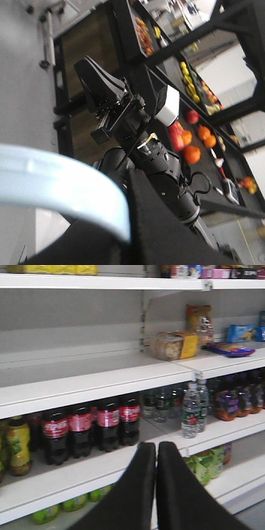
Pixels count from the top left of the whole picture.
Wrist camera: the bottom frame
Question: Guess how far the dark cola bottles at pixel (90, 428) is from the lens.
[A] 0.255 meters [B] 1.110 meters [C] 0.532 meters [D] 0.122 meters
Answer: [B]

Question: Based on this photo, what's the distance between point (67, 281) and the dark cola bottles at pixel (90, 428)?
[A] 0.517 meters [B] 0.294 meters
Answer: [A]

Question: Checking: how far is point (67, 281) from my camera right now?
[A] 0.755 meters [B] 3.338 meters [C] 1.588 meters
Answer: [A]

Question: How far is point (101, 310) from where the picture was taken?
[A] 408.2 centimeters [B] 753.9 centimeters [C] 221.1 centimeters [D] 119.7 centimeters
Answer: [D]

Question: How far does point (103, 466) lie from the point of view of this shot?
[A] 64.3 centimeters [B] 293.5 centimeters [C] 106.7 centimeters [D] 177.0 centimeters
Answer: [C]

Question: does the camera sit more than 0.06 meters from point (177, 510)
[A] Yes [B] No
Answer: [A]

